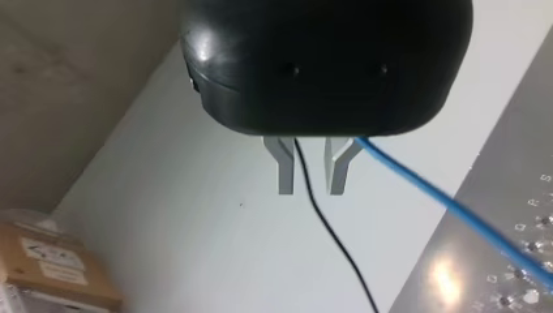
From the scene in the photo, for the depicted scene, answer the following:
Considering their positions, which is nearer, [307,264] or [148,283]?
[307,264]

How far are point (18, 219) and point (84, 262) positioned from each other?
35.2cm

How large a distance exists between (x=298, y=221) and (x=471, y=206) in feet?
3.133

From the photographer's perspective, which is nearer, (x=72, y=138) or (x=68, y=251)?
(x=68, y=251)

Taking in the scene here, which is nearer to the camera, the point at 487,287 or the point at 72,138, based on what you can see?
the point at 487,287

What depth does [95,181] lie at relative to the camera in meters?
2.025

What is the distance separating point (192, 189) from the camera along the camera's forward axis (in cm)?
158.4

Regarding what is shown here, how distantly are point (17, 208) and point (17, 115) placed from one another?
44.7cm

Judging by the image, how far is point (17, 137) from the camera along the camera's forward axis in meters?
1.861

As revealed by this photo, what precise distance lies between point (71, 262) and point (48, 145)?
0.771m

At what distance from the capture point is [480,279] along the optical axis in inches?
10.48

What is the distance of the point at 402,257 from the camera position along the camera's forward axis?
3.185 ft

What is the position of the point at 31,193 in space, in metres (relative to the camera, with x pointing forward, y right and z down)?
(1.964, -1.230, 0.123)

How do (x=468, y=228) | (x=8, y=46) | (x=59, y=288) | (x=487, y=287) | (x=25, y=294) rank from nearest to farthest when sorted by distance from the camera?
(x=487, y=287), (x=468, y=228), (x=25, y=294), (x=59, y=288), (x=8, y=46)

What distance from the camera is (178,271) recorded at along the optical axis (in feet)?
4.598

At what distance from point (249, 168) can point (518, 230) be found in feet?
4.032

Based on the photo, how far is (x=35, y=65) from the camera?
72.17 inches

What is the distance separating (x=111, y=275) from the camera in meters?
1.578

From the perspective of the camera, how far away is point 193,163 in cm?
166.3

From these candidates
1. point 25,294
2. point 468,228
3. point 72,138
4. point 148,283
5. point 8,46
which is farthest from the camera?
point 72,138

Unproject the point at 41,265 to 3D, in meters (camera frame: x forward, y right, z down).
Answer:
(1.301, -0.785, 0.316)

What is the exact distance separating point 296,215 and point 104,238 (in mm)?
965

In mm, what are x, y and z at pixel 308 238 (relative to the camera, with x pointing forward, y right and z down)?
(1185, 82, 207)
